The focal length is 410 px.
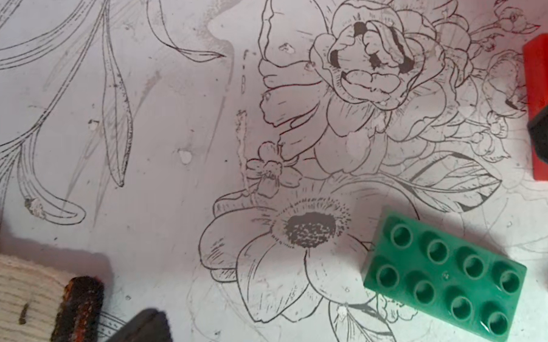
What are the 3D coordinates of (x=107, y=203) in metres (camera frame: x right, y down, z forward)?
(-0.071, 0.012, 0.213)

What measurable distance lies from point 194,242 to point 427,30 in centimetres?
14.5

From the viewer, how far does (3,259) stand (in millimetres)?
209

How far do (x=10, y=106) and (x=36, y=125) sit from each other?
0.049ft

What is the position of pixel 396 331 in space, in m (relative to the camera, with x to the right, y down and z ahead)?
(0.057, 0.068, 0.190)

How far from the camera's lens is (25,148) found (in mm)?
220

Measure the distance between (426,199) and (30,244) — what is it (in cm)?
17.8

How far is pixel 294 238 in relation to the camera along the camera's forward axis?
19.8 cm

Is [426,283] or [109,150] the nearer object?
[426,283]

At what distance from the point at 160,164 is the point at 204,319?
0.068 metres

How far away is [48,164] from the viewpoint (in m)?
0.218

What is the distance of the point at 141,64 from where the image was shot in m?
0.211

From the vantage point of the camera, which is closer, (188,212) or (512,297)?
(512,297)

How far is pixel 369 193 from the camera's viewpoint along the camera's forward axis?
192 mm

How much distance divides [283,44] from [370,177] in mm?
74

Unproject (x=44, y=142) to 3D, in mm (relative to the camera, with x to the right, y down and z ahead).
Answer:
(-101, -15, 218)

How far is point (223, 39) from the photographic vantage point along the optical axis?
0.205 meters

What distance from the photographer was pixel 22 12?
8.70 inches

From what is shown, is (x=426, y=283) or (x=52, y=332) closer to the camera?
(x=426, y=283)

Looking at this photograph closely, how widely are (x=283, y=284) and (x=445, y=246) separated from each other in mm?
75

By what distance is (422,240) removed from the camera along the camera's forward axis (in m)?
0.170
